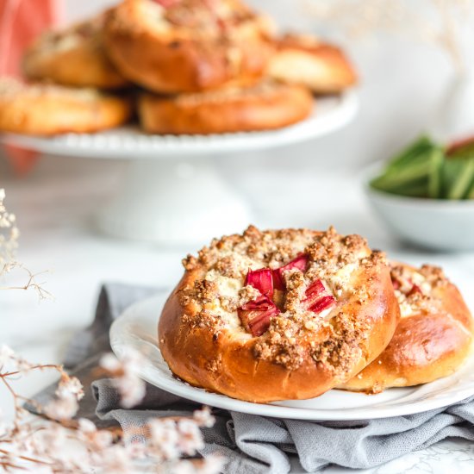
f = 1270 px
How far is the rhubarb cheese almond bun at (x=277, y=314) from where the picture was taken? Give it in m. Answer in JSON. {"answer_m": 0.595}
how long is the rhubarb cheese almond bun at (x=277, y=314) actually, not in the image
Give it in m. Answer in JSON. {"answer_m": 0.112}
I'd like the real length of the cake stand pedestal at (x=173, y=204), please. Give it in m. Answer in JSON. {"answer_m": 0.110}
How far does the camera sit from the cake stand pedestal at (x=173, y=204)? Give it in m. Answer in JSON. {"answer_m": 0.967}
